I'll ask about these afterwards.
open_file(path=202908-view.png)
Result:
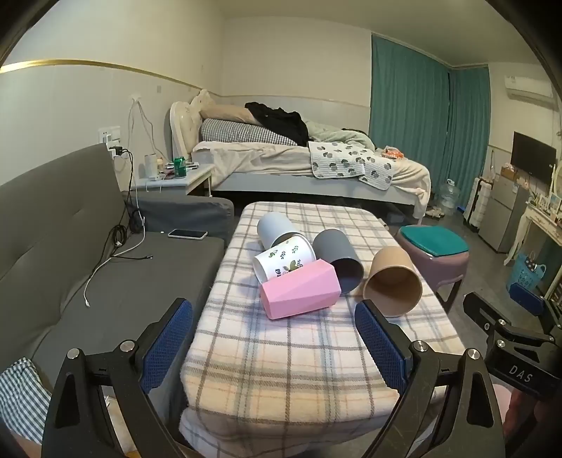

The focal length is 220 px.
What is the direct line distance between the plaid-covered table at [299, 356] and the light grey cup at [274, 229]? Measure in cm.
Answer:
Roughly 21.1 centimeters
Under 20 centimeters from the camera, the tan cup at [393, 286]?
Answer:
No
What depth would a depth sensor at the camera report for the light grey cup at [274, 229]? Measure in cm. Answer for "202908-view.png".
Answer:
Roughly 36.8 centimeters
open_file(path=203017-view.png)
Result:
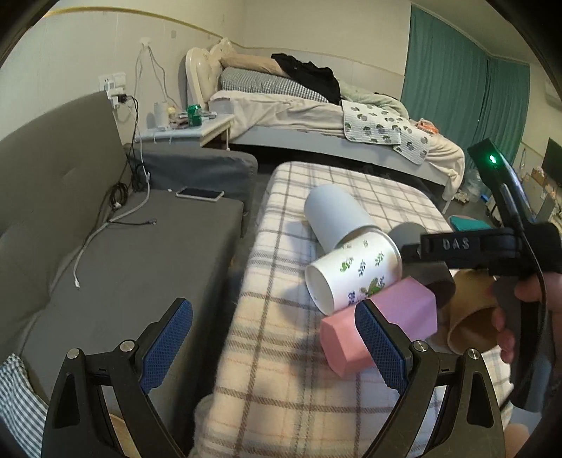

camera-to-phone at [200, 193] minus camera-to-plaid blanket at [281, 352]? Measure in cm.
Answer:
Roughly 53.3 centimeters
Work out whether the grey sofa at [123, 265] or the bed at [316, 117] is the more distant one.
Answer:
The bed
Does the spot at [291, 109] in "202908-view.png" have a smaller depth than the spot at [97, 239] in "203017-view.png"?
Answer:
No
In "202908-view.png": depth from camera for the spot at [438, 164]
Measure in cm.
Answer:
Roughly 267.3 centimeters
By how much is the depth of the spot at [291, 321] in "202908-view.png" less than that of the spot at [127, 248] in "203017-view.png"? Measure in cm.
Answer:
22.8 centimeters
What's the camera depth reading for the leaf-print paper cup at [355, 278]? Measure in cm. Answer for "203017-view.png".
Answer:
Roughly 17.2 centimeters
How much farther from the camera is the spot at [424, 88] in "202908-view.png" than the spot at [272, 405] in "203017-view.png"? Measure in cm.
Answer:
195.0 centimeters
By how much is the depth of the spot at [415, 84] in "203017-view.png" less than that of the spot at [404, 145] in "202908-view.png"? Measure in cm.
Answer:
81.2 centimeters
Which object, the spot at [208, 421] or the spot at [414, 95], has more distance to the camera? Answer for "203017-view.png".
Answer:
The spot at [414, 95]
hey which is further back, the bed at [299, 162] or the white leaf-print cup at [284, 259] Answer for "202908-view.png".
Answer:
The bed
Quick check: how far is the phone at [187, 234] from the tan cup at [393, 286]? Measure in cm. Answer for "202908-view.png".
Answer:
Roughly 77.6 centimeters
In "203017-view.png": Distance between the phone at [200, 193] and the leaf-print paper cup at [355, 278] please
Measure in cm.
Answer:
Roughly 64.6 centimeters
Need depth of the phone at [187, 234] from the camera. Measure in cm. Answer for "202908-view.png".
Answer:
Roughly 84.9 centimeters
